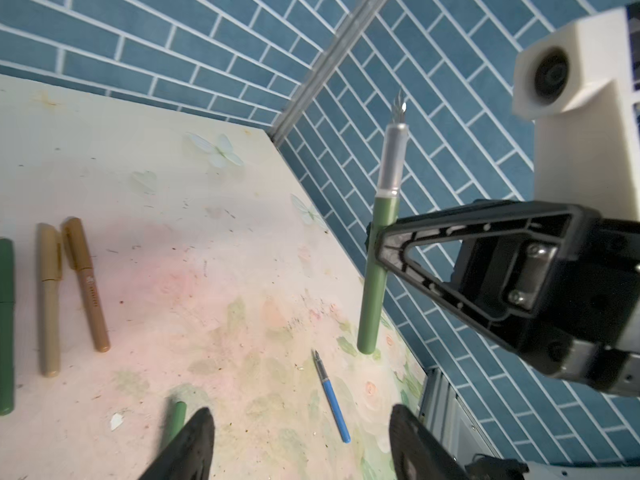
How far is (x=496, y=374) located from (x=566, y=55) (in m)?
0.699

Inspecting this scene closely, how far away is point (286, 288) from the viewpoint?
458mm

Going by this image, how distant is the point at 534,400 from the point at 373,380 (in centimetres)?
40.6

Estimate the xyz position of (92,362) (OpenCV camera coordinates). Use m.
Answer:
(-0.207, 0.103, 0.222)

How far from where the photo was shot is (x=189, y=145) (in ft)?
1.574

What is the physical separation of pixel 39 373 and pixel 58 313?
5.0 cm

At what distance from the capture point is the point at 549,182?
0.471ft

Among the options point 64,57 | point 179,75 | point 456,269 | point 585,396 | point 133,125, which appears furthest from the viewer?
point 585,396

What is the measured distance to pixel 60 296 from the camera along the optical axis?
0.764 feet

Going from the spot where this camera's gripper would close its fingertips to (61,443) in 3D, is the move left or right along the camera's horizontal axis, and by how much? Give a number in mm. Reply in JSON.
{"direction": "left", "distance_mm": 193}

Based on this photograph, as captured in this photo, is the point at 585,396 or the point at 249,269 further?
the point at 585,396

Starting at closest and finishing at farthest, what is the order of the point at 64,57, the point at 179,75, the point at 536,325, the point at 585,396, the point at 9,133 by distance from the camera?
the point at 536,325 → the point at 9,133 → the point at 64,57 → the point at 179,75 → the point at 585,396

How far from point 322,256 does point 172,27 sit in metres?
0.439

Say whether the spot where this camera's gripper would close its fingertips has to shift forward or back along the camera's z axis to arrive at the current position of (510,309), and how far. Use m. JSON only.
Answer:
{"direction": "forward", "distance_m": 0.035}

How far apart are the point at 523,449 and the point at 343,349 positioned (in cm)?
54.5

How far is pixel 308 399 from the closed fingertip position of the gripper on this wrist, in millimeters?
315

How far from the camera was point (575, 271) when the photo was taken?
0.117 metres

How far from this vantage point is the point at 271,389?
0.333 metres

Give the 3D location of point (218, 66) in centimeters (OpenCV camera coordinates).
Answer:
(-18.9, -29.6, 50.7)

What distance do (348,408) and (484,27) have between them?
671 millimetres

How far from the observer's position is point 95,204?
304 millimetres

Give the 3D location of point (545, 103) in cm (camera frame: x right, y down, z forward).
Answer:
(9.8, -5.5, 13.1)

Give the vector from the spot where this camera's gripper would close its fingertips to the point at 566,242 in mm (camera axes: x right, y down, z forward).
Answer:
(105, -57, 25)

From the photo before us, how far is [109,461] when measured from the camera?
0.195 m

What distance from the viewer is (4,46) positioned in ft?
0.987

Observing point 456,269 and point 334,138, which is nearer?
point 456,269
